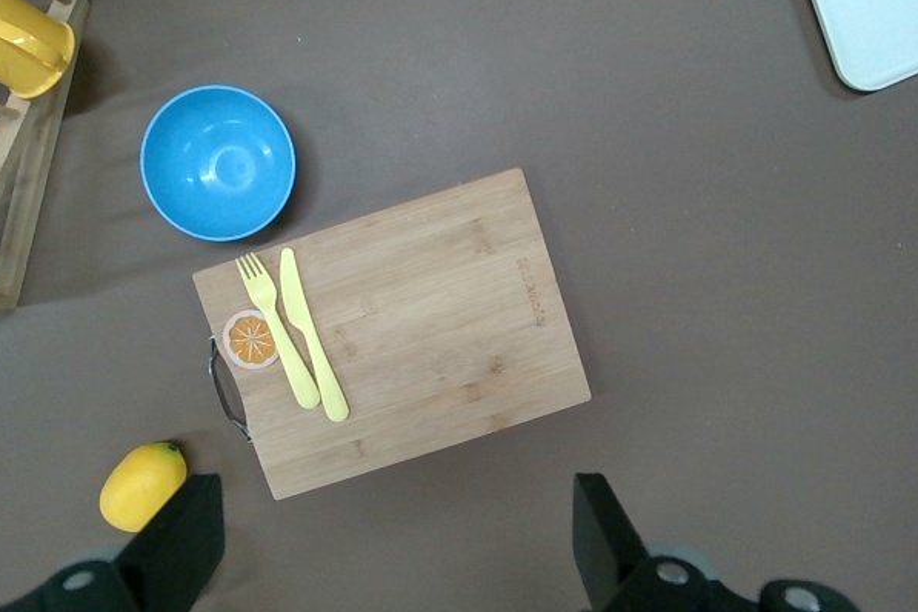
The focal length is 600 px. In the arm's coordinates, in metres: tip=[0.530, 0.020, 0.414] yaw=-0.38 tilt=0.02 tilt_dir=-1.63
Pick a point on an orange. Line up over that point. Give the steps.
Orange: at (249, 343)
Spot straight below the gripper: (423, 281)
Error right in the image ~ -0.165 m
Error up in the image ~ -0.055 m
Image right, in the arm's axes = (cos(yaw), sin(yaw)) = (cos(-0.38), sin(-0.38)) = (0.929, -0.371)
Image up, in the arm's axes = (-sin(yaw), cos(yaw)) = (0.371, 0.929)
Move = error right * image right + error up * image up = -0.165 * (0.929, -0.371) + (-0.055) * (0.371, 0.929) = (-0.174, 0.010) m
Goal = tip + move = (0.530, 0.020) + (-0.174, 0.010) = (0.356, 0.030) m
Distance to move = sqrt((-0.174)**2 + 0.010**2) = 0.174 m
Lined up already (within 0.02 m)? 0.174 >= 0.02, so no
